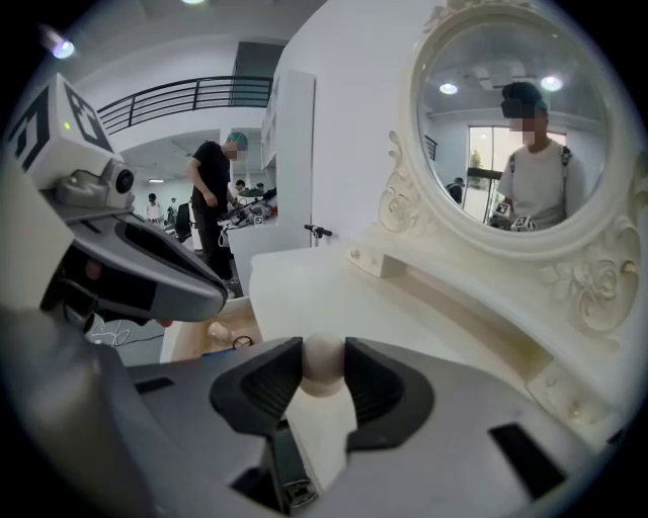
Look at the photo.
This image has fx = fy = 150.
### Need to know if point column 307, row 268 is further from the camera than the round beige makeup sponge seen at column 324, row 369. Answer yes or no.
Yes.

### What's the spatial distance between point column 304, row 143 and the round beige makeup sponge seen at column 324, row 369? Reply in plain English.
Just about 121cm.

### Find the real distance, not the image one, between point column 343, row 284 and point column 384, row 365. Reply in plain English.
Best guess: 31cm.

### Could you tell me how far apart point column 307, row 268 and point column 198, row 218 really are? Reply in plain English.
About 133cm.

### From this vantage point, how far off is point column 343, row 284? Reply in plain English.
Estimated at 37cm.

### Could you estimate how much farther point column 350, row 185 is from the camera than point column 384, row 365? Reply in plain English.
It's 60cm deeper.

